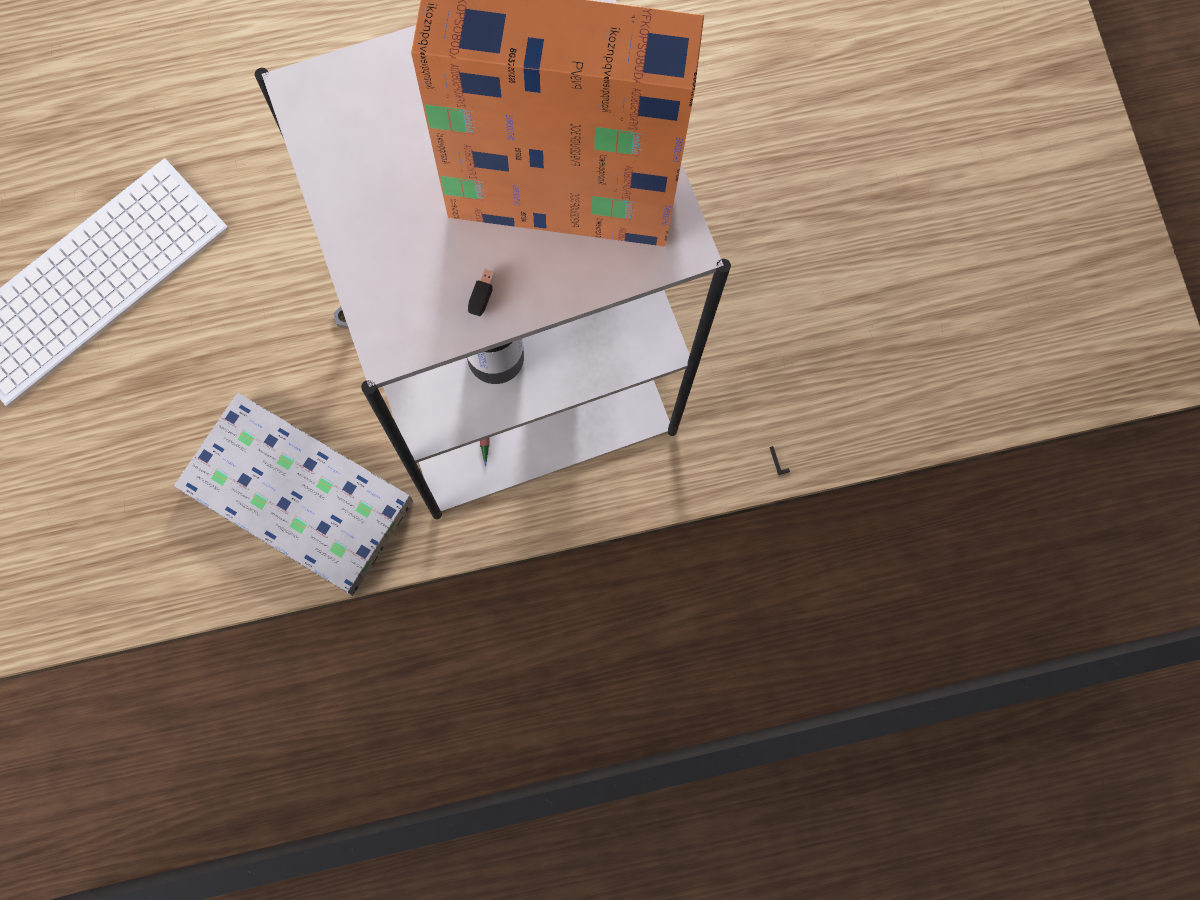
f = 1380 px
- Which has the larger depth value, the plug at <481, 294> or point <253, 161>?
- point <253, 161>
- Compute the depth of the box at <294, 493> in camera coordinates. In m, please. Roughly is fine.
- 1.7 m
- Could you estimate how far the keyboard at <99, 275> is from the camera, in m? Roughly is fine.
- 1.8 m
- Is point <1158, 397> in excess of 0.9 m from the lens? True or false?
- true
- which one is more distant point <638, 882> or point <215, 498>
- point <638, 882>
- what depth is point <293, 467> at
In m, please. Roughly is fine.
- 1.7 m
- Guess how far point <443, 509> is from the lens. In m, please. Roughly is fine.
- 1.7 m
